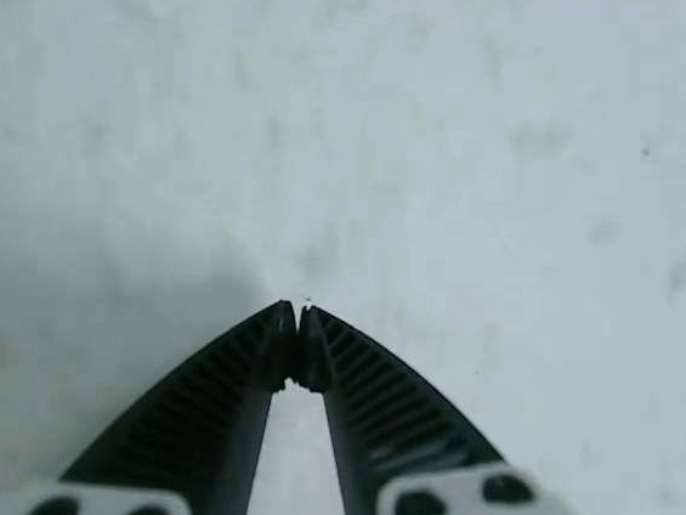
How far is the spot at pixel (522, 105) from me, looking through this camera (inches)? approximately 6.5 inches
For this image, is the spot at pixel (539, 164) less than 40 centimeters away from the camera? yes
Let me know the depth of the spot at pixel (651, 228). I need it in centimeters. approximately 17.6 centimeters
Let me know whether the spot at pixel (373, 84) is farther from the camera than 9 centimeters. yes
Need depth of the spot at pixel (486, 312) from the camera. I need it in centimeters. approximately 15.7 centimeters
